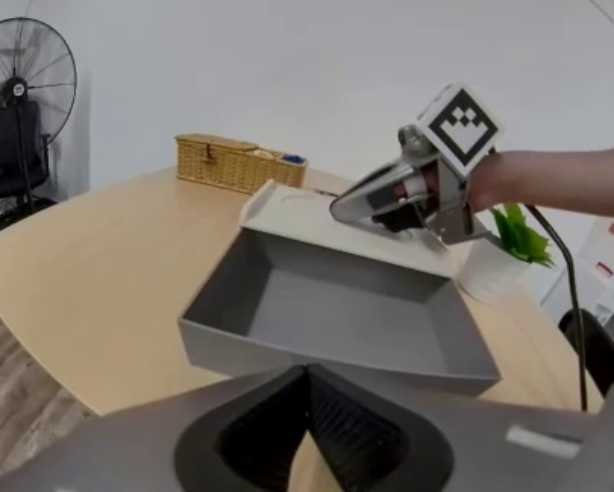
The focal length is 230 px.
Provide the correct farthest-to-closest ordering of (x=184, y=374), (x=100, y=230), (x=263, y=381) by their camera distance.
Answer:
(x=100, y=230), (x=184, y=374), (x=263, y=381)

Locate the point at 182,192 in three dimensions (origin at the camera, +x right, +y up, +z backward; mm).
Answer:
(-256, 114, -431)

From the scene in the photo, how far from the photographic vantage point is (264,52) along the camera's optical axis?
0.787 metres

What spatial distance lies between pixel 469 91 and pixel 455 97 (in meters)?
0.015

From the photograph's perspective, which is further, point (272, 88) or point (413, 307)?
point (272, 88)

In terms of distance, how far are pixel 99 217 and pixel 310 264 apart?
0.334m

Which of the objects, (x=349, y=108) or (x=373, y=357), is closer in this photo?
(x=373, y=357)

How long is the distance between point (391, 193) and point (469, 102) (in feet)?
0.367

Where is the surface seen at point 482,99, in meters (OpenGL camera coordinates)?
(0.700, 0.588, -0.705)

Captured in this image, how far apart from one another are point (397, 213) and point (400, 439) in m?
0.253

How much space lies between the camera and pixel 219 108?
0.923 metres

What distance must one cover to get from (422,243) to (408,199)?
0.078m

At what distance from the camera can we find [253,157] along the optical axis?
18.16 inches

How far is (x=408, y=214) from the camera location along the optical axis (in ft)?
0.876

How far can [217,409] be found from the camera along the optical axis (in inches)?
2.32

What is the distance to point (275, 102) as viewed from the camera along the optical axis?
87.6 cm

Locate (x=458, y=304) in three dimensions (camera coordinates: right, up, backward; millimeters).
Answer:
(156, -58, -207)

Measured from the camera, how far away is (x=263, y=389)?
8.0cm

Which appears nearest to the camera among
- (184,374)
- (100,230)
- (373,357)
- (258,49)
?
(184,374)

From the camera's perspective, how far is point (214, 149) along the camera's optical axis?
1.507ft

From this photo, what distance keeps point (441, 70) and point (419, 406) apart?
3.556 feet

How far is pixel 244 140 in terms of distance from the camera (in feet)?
3.176

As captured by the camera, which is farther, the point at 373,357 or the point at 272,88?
the point at 272,88
